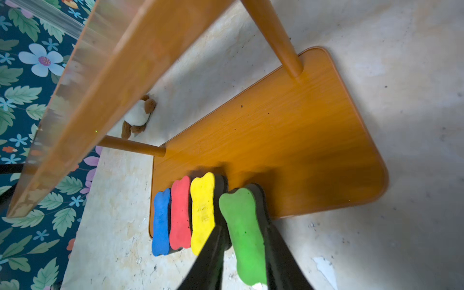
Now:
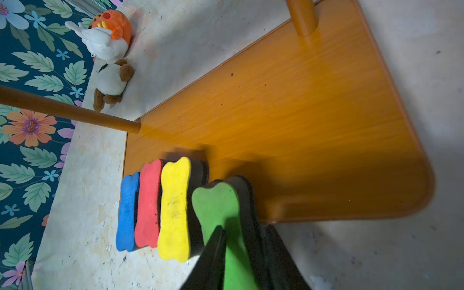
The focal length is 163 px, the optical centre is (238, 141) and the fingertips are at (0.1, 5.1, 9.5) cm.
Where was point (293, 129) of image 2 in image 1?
[291, 145]
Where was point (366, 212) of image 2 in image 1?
[347, 202]
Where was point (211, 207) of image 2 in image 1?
[234, 207]
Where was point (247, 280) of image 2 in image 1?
[260, 260]
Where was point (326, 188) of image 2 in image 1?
[318, 187]
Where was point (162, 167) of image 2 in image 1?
[191, 182]
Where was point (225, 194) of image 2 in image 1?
[245, 197]
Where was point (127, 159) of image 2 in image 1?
[154, 179]
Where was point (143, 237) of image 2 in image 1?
[177, 240]
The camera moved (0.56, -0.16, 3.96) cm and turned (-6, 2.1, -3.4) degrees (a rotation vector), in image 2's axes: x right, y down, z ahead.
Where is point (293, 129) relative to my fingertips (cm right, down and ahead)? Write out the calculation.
Same point in image 1: (291, 145)
Lens distortion: small
Corrected for the turn = (291, 145) rotated by (6, -2.1, 3.4) degrees = (285, 131)
Shift in x = 285 - 293 = -8 px, too small to triangulate
Estimated depth: about 11.2 cm
Right of the camera = (x - centre x) * depth / focal length = (293 - 238) * 11.2 / 163 = 3.8 cm
Down from the camera = (y - centre y) * depth / focal length = (129 - 141) * 11.2 / 163 = -0.8 cm
From the fingertips = (right, down, depth) - fingertips = (3.8, -0.8, 11.2) - (0.1, 5.1, 9.5) = (3.7, -5.9, 1.7) cm
Between the fingers? no
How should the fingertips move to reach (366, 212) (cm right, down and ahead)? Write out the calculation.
Same point in image 1: (347, 202)
Lens distortion: small
Corrected for the turn = (347, 202) rotated by (6, -2.1, 3.4) degrees = (332, 188)
Shift in x = 332 - 366 = -34 px
Pixels from centre = 332 - 238 = 94 px
Depth = (focal length * move right - pixels from centre * move ahead) / shift = (163 * 0.56 - 94 * 3.96) / (-34) = (91.28 - 372.24) / (-34) = -280.96 / (-34) = 8.3 cm
Right of the camera: about 6.5 cm
Down from the camera: about 3.4 cm
From the fingertips = (right, down, depth) - fingertips = (6.5, 3.4, 8.3) - (0.1, 5.1, 9.5) = (6.4, -1.7, -1.2) cm
Between the fingers? no
